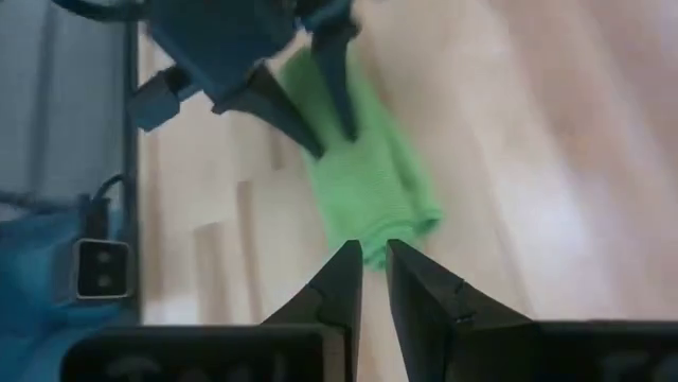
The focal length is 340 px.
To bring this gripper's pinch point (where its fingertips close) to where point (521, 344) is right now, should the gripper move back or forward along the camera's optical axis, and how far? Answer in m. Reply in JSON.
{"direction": "back", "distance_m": 0.068}

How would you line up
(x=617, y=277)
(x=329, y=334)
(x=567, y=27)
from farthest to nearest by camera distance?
(x=567, y=27), (x=617, y=277), (x=329, y=334)

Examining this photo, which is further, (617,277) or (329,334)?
(617,277)

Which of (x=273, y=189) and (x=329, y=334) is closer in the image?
(x=329, y=334)

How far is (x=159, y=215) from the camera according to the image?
282mm

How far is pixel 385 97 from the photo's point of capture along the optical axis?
0.251 metres

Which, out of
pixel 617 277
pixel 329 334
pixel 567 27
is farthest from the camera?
pixel 567 27

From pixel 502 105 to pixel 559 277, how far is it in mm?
112

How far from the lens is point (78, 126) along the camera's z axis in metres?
0.337

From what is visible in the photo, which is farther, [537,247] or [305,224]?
[305,224]

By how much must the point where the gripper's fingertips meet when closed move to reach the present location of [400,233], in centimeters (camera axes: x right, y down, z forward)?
(2.6, 0.6, 9.8)

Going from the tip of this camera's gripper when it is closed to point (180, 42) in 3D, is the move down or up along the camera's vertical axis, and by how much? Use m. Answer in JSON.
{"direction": "up", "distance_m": 0.080}

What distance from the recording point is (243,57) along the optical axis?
15.2cm

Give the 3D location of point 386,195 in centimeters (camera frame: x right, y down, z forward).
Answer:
(2.8, 0.2, 21.0)

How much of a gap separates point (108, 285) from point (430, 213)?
0.771 ft

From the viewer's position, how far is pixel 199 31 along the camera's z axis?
13.9cm

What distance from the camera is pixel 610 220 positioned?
0.192 m

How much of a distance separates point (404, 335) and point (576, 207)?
16.7 cm

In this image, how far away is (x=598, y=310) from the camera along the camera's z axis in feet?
0.600

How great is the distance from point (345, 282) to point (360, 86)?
0.183m

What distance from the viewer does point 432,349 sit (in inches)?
2.71

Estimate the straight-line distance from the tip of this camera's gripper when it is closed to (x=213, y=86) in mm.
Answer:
108

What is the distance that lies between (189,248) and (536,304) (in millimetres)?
240

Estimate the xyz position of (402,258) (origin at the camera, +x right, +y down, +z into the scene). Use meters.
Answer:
(0.016, 0.017, 0.089)

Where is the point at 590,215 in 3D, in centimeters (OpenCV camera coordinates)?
(14.4, 1.3, 19.5)

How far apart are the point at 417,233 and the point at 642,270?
0.119m

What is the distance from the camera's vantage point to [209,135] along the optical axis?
289mm
